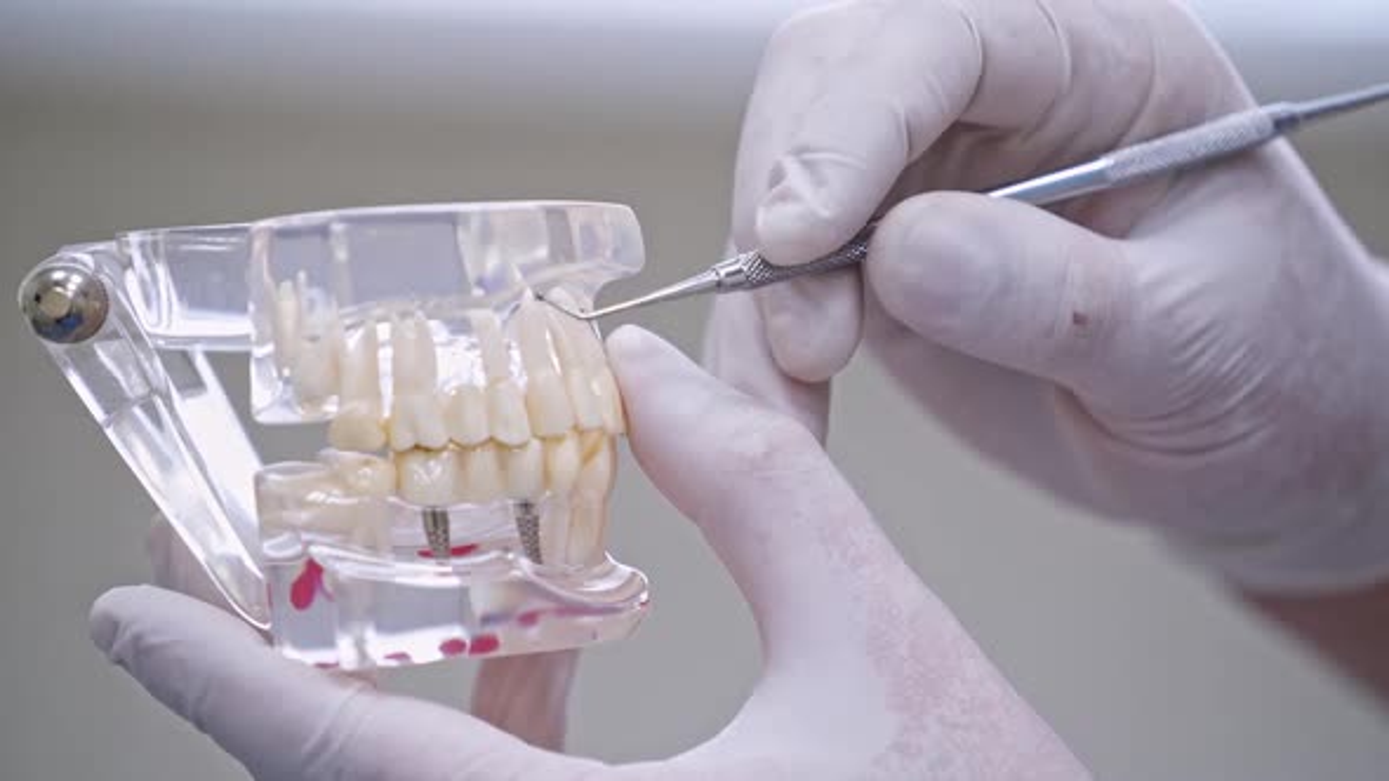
So how far away from us is pixel (460, 429) in this picture? Answer: Its depth is about 26.2 cm.
How far into the scene is the upper teeth row, counting from the camera? Answer: That's 26.2 cm.
Tell me the distance from the viewpoint to the clear acrylic dental model @ (396, 415). Answer: 26.1 cm, roughly.
please estimate depth for the textured instrument handle @ (1112, 175) Answer: Looks like 31.3 cm.
What distance separates pixel (1190, 243) from the camera? Answer: I'd say 33.8 cm.
How far does pixel (1326, 504) lie from the point of view of this shot? Answer: About 38.1 cm from the camera.
Please report the distance between the lens and pixel (140, 339). Answer: 27.3 cm.
